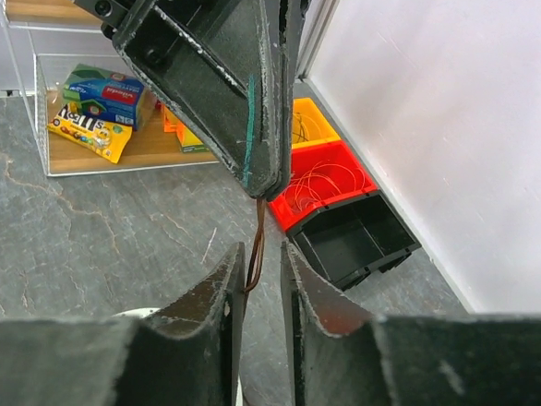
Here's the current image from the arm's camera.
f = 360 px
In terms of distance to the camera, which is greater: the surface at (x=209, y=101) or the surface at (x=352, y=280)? The surface at (x=352, y=280).
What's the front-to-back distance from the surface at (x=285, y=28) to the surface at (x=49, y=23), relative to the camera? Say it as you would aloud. Twenty-five centimetres.
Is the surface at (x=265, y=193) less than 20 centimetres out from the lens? Yep.
